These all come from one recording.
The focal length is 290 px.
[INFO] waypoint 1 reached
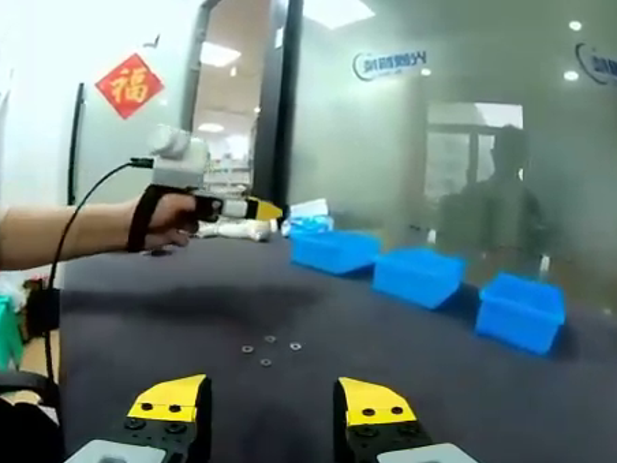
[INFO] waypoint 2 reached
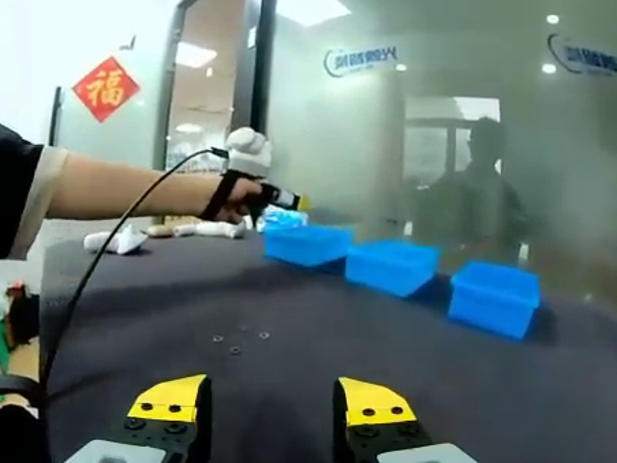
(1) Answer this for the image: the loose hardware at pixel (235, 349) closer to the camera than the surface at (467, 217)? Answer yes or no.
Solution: Yes.
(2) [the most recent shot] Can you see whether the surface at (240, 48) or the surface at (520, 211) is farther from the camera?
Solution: The surface at (240, 48).
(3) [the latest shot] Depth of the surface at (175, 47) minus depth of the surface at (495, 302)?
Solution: 1.243 meters.
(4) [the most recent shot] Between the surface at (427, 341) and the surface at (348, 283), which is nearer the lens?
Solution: The surface at (427, 341).
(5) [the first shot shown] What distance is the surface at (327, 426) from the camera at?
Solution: 0.152 meters.
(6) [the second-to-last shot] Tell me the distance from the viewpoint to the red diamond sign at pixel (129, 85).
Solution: 1.347 meters.
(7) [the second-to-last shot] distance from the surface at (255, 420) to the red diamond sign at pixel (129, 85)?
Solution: 1.885 meters.
